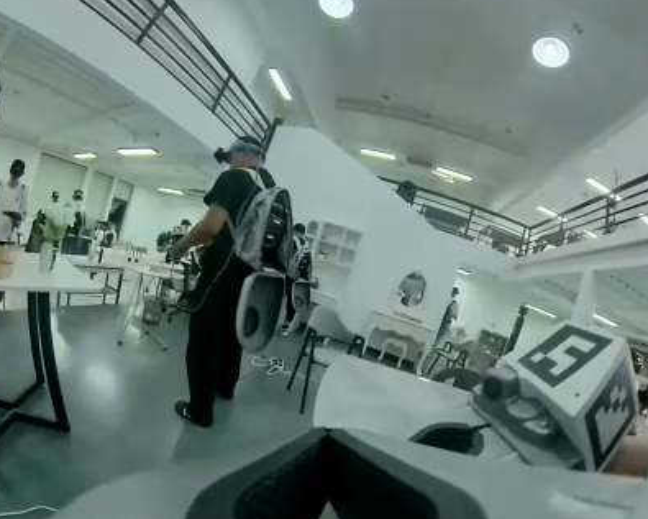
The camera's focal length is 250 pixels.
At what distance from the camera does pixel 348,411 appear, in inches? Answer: Roughly 19.8 in
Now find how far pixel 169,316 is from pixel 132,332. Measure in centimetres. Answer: Roughly 58.8 cm
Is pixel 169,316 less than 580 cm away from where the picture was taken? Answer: Yes
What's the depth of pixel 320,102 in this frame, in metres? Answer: Roughly 5.979 m
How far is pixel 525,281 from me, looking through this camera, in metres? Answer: Roughly 4.445 m
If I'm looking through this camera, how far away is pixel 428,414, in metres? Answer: Roughly 0.593 m
